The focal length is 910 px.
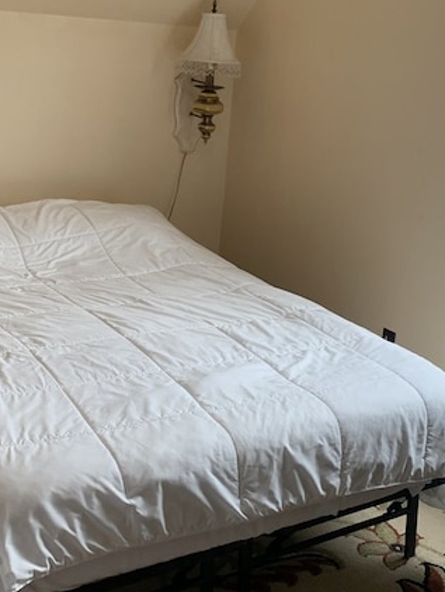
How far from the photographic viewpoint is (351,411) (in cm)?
226

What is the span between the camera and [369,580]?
2555 mm

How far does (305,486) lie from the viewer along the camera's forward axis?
2163mm

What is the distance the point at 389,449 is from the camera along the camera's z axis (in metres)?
2.29

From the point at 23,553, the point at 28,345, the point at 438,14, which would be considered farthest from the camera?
the point at 438,14

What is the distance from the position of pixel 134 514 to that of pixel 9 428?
338 mm

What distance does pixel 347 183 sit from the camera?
3.45 metres

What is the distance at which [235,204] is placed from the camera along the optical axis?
410 centimetres

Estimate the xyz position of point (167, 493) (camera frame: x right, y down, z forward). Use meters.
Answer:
(-0.12, 0.43, 1.96)

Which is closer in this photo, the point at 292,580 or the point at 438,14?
the point at 292,580

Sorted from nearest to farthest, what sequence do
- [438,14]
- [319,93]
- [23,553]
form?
[23,553]
[438,14]
[319,93]

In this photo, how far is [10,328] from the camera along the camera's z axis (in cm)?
258

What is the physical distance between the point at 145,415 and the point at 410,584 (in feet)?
3.23

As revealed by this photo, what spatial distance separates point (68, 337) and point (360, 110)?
147 cm

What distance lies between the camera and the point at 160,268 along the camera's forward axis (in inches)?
128

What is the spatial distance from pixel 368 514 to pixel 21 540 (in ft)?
4.70

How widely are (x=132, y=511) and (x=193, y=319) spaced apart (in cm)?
93

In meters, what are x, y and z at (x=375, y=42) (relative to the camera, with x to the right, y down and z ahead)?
(0.55, -0.91, 3.24)

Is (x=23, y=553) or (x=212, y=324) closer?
(x=23, y=553)

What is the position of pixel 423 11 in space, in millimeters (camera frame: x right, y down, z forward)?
(675, -956, 3045)

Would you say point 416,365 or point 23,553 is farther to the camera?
point 416,365

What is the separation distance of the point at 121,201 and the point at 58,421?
77.7 inches

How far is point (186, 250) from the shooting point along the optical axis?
11.1ft
